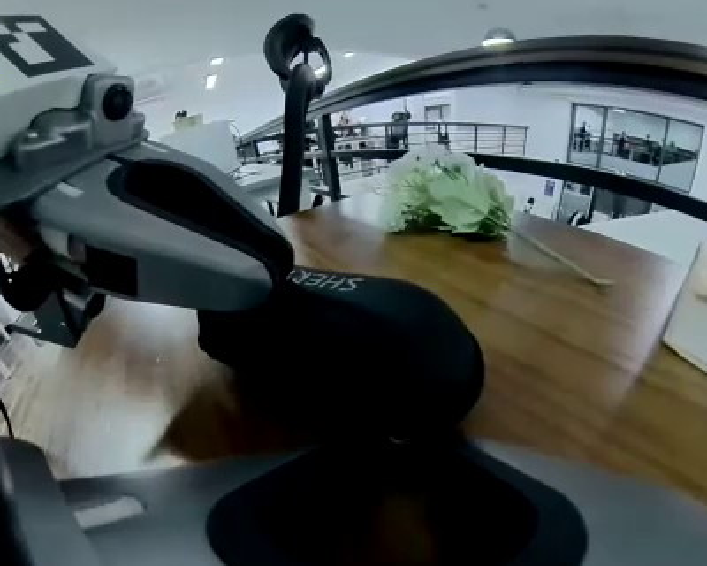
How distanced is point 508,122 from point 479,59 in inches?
226.72

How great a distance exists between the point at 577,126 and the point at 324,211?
244.18 inches

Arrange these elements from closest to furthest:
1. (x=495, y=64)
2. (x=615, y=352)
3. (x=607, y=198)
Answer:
(x=615, y=352)
(x=495, y=64)
(x=607, y=198)

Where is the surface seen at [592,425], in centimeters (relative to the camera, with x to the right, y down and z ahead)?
(10.8, 6.6, 8.2)

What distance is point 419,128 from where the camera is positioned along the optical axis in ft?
14.553

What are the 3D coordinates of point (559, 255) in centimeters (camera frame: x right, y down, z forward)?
(19.9, -3.0, 21.3)

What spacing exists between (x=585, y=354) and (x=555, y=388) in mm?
36

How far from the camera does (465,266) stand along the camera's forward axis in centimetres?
22.4

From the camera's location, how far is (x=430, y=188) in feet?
0.894

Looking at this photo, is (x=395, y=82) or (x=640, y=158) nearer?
(x=395, y=82)

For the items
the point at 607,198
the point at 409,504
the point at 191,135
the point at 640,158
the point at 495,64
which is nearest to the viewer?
the point at 409,504

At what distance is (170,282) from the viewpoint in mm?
93

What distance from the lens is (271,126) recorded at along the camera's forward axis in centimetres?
148.8

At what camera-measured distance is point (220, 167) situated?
1.085m

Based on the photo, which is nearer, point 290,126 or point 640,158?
point 290,126

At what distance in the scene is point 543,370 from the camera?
0.116 metres

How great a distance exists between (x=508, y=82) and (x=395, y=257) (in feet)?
1.470

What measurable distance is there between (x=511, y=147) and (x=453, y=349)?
6.149m

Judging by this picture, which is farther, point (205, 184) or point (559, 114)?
point (559, 114)

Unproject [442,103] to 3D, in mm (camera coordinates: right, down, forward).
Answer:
(1629, -3622, 4614)

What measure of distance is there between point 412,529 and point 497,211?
0.274 metres

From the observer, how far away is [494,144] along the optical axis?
4604mm

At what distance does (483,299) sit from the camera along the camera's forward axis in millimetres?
179
